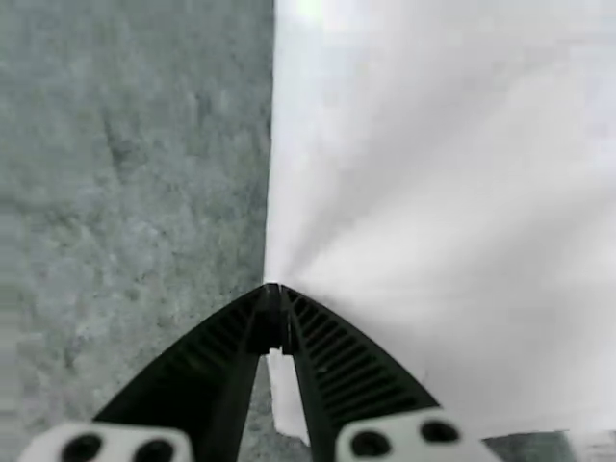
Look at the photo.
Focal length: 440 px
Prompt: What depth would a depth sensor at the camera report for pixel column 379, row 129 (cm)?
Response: 13.7cm

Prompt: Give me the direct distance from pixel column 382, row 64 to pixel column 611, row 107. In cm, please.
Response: 7.4cm

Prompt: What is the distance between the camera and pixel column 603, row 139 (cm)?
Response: 13.9cm

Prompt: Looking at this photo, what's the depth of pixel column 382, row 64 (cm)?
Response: 13.3cm

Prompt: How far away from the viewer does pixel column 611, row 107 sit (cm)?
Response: 13.7cm

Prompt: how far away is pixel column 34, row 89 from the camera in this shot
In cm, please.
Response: 13.4cm

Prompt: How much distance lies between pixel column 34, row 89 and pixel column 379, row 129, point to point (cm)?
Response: 10.7cm

